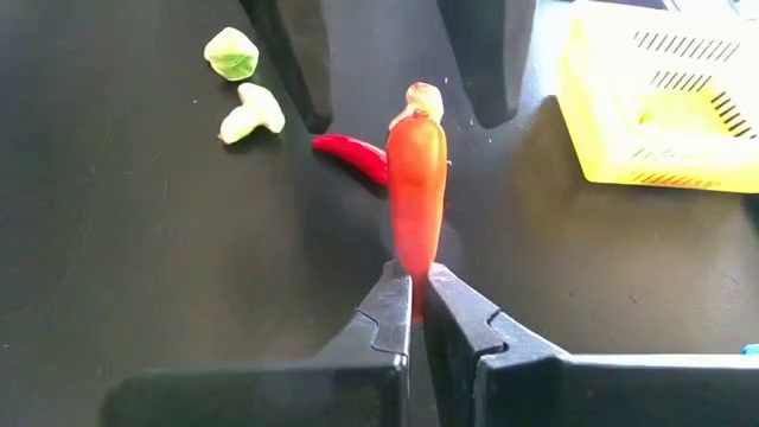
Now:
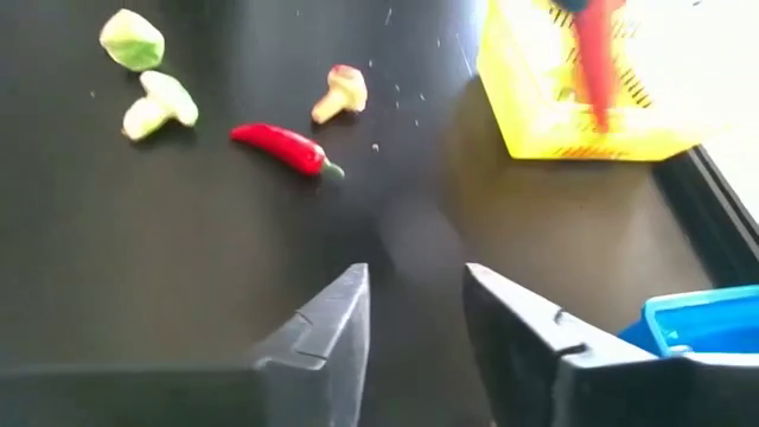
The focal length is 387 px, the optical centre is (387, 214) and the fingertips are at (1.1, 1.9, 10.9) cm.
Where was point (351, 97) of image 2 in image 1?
[428, 113]
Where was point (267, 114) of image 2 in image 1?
[346, 126]
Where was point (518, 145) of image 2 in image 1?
[594, 168]
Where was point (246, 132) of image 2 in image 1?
[326, 142]
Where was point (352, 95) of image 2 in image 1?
[429, 111]
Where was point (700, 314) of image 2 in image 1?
out of view
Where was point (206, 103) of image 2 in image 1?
[291, 113]
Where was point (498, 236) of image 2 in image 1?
[567, 261]
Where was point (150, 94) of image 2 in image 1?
[246, 103]
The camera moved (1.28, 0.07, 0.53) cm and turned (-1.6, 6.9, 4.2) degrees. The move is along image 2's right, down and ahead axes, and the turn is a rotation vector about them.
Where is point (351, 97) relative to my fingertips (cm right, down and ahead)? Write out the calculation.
Match in image 1: (428, 113)
Lens distortion: small
With the camera's turn undone = (428, 113) rotated by (1.6, -6.9, -4.2) degrees = (373, 101)
Shift in x = 373 − 351 = 22 px
Pixels from centre = 373 − 387 = -14 px
Depth = (focal length × move right − pixels from centre × move ahead) / shift = (387 × 1.28 − (-14) × 0.53) / 22 = (495.36 − (-7.42)) / 22 = 502.78 / 22 = 22.9 cm
Right of the camera = (x − centre x) × depth / focal length = (351 − 387) × 22.9 / 387 = -2.1 cm
Down from the camera = (y − centre y) × depth / focal length = (97 − 214) × 22.9 / 387 = -6.9 cm
From the fingertips = (right, down, depth) − fingertips = (-2.1, -6.9, 22.9) − (1.1, 1.9, 10.9) = (-3.2, -8.8, 12.0) cm
Between the fingers? no
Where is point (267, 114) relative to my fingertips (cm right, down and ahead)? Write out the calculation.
Match in image 1: (346, 126)
Lens distortion: small
With the camera's turn undone = (346, 126) rotated by (1.6, -6.9, -4.2) degrees = (291, 118)
Shift in x = 291 − 267 = 24 px
Pixels from centre = 291 − 387 = -96 px
Depth = (focal length × move right − pixels from centre × move ahead) / shift = (387 × 1.28 − (-96) × 0.53) / 24 = (495.36 − (-50.88)) / 24 = 546.24 / 24 = 22.8 cm
Right of the camera = (x − centre x) × depth / focal length = (267 − 387) × 22.8 / 387 = -7.1 cm
Down from the camera = (y − centre y) × depth / focal length = (114 − 214) × 22.8 / 387 = -5.9 cm
From the fingertips = (right, down, depth) − fingertips = (-7.1, -5.9, 22.8) − (1.1, 1.9, 10.9) = (-8.2, -7.8, 11.9) cm
Between the fingers? no
